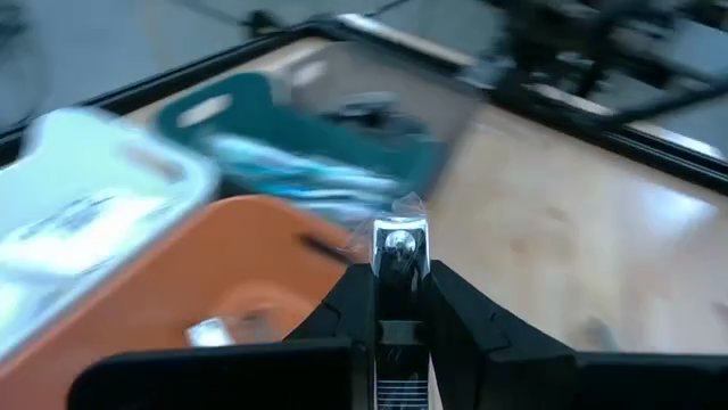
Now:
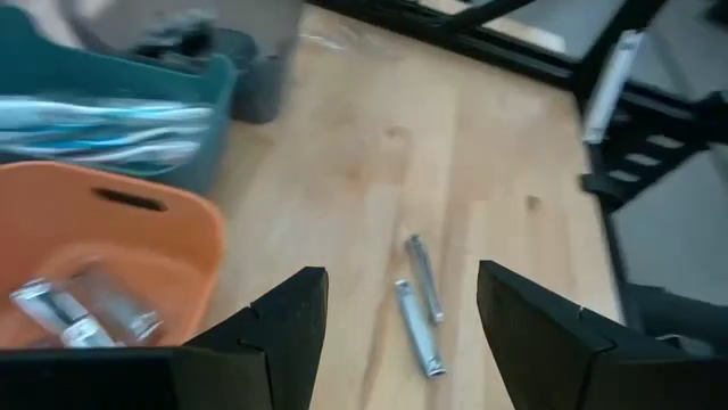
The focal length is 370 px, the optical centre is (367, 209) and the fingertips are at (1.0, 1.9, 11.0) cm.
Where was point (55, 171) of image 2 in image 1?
[270, 209]
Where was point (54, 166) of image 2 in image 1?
[271, 204]
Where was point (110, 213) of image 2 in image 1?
[298, 259]
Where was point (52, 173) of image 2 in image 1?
[267, 211]
